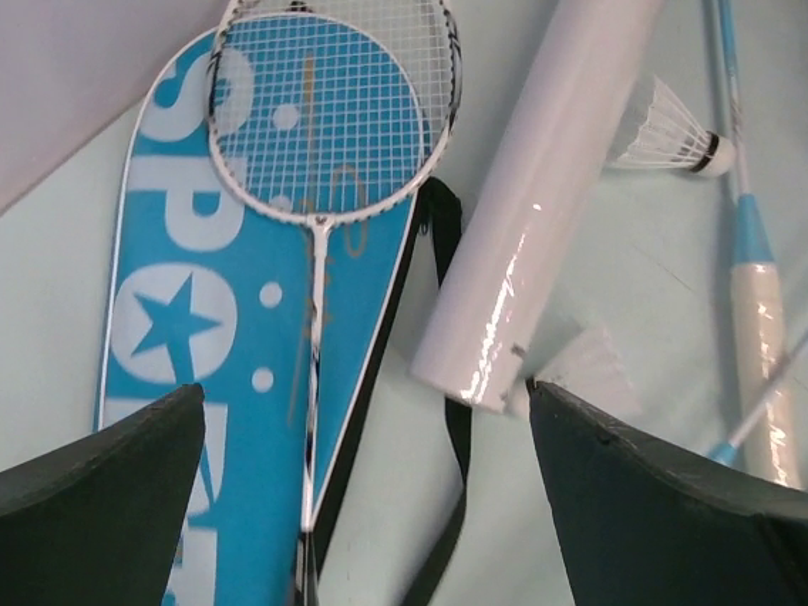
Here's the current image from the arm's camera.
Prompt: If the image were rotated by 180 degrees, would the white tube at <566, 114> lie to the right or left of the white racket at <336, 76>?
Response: left

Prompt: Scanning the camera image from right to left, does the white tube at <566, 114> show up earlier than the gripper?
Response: yes

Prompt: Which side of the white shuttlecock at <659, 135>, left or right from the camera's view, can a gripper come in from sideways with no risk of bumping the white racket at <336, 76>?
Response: right

